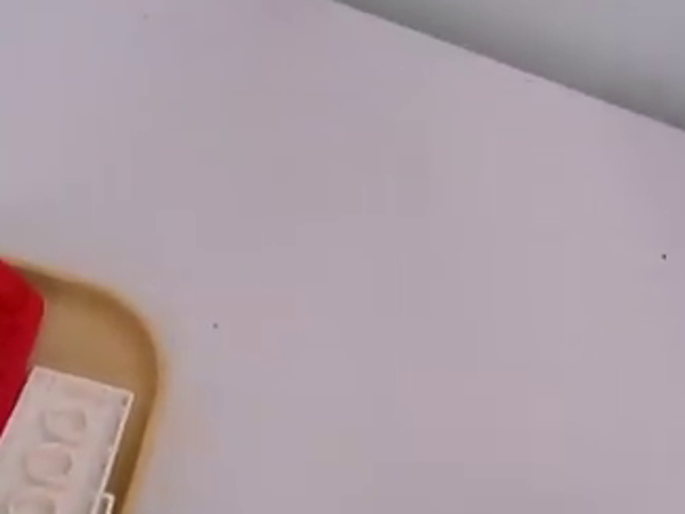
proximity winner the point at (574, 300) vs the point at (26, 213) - the point at (26, 213)
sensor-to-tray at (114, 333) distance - 10.8in
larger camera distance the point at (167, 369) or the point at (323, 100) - the point at (323, 100)
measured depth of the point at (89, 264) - 11.5in
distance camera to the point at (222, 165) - 13.1in
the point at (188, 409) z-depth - 10.8in
